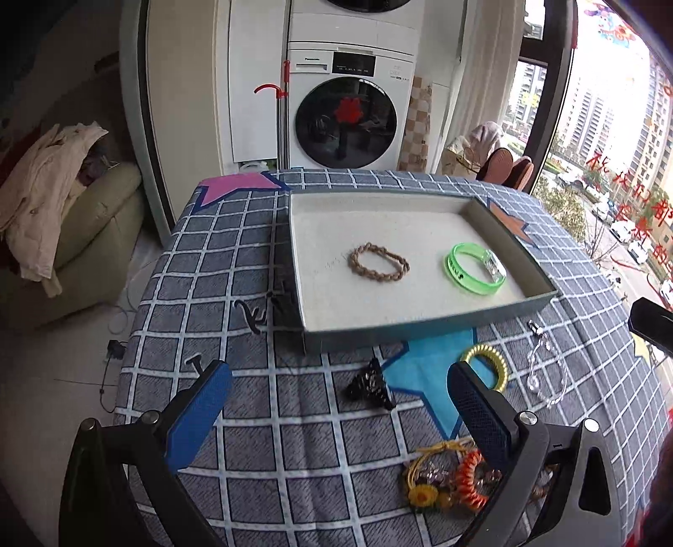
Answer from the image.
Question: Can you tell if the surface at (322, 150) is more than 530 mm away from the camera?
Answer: yes

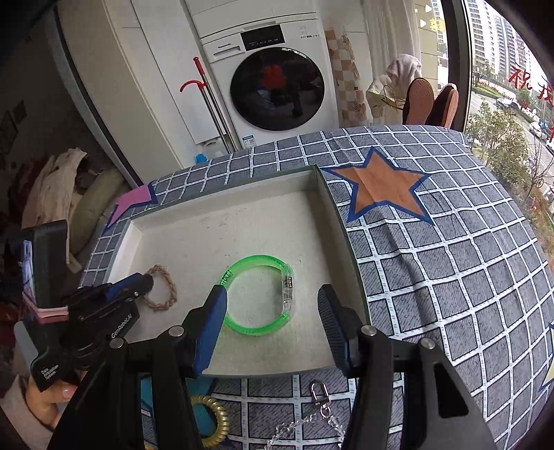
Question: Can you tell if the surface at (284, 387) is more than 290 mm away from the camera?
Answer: no

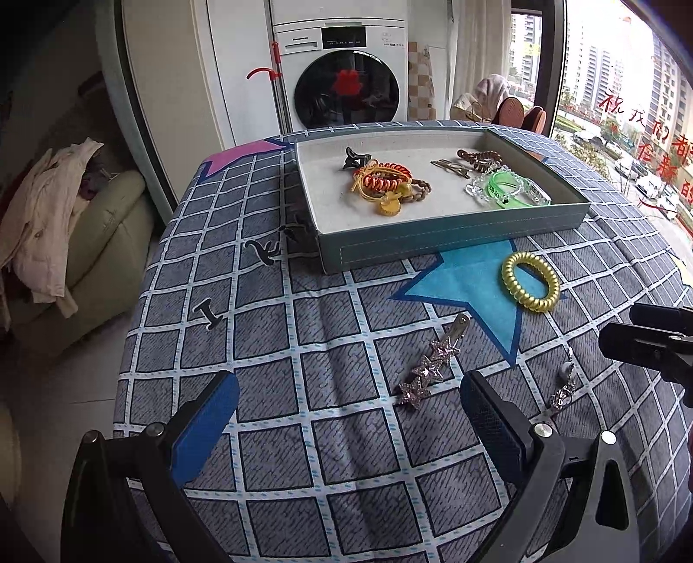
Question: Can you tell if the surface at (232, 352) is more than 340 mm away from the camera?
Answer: no

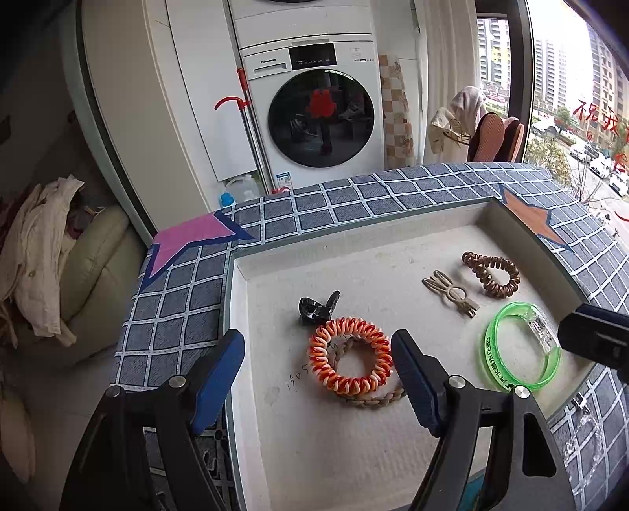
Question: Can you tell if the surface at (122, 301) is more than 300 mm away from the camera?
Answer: yes

